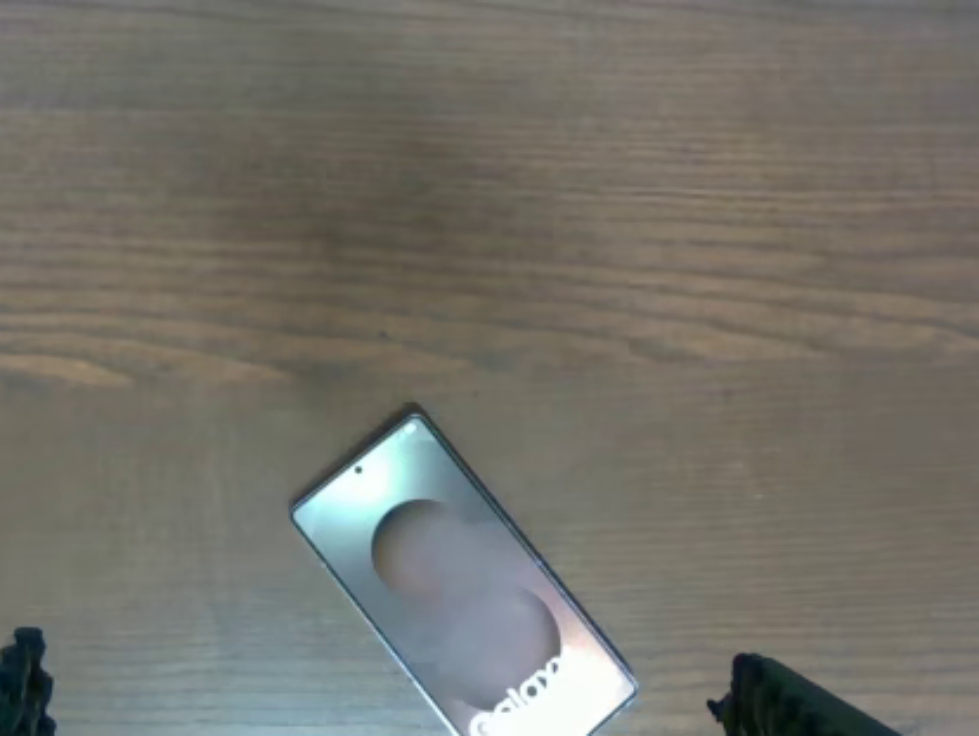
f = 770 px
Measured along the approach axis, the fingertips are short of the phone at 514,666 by 19.2 cm.
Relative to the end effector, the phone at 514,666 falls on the right.
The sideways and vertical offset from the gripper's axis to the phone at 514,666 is 4.9 cm to the right and 17.6 cm down.
